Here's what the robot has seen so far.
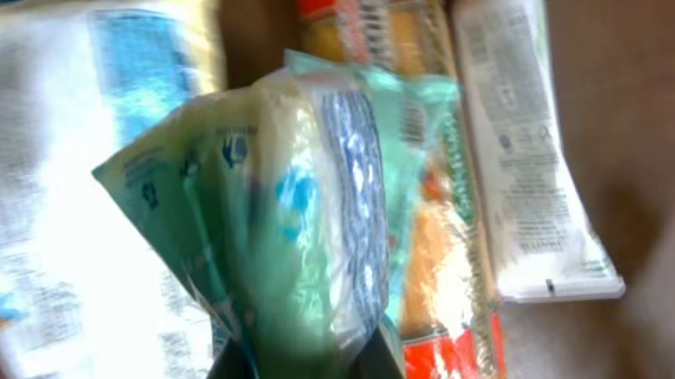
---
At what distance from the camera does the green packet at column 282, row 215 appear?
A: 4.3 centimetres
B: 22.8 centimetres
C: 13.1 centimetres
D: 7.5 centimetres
D

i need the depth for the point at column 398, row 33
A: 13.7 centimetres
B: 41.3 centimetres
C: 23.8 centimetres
C

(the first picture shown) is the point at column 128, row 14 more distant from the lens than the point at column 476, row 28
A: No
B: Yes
A

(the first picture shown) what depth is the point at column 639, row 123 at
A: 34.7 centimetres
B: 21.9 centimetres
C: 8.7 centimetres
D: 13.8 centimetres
A

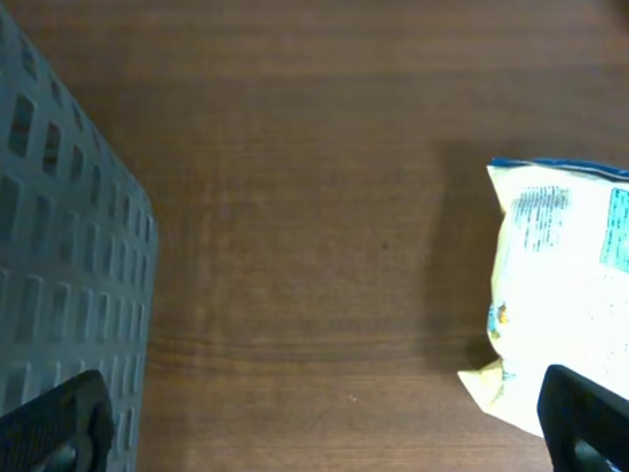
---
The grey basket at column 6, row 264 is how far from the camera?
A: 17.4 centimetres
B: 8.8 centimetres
A

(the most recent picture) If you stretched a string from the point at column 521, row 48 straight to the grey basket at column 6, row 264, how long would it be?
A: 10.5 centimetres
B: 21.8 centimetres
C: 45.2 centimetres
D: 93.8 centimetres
C

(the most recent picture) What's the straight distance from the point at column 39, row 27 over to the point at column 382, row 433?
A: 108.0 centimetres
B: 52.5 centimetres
B

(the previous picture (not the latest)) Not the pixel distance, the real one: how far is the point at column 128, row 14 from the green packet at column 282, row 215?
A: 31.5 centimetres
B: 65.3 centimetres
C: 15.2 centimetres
C

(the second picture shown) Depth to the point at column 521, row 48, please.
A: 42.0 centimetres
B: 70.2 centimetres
A

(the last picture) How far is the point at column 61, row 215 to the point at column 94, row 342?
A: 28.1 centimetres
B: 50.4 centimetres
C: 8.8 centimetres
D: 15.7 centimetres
C

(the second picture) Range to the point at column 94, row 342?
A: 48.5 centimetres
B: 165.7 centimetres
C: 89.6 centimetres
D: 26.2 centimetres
D

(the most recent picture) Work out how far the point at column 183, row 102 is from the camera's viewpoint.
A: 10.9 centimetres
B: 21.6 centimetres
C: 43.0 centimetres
C

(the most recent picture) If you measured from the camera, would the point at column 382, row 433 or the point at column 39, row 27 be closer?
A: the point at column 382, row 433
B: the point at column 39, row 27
A

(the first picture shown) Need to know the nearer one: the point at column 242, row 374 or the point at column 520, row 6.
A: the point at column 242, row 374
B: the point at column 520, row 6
A

